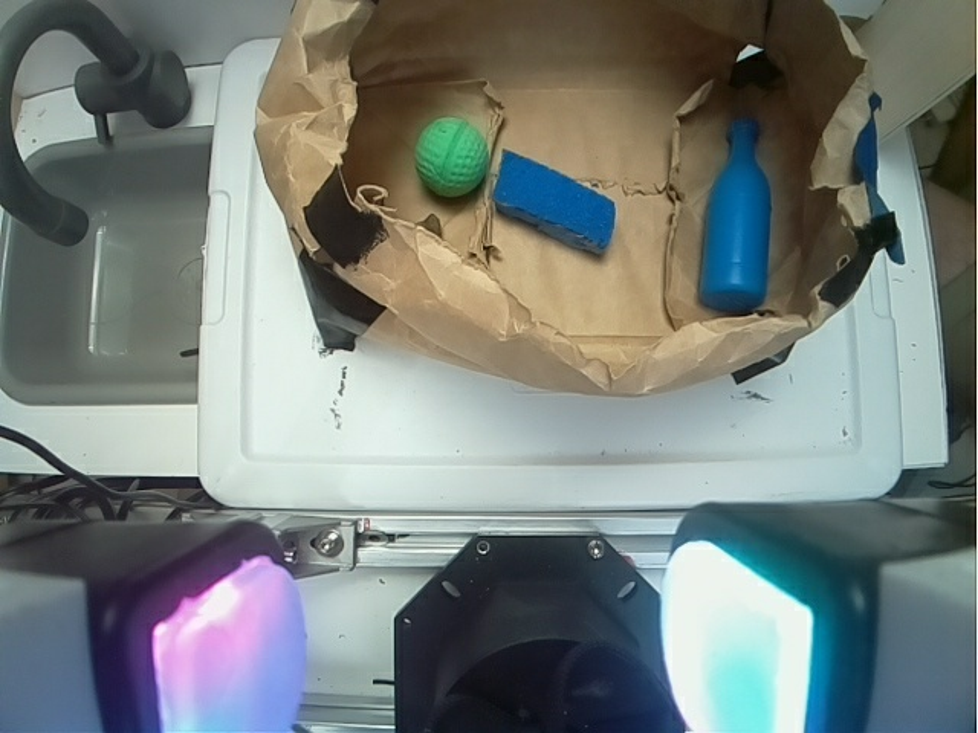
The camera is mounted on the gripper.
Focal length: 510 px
Edge to edge, how wide is the green ball?
Answer: 39 mm.
Order the green ball and the sink by distance to the camera: which is closest?
Answer: The green ball.
Tell me the distance from the viewpoint to the black faucet.
Answer: 280 mm.
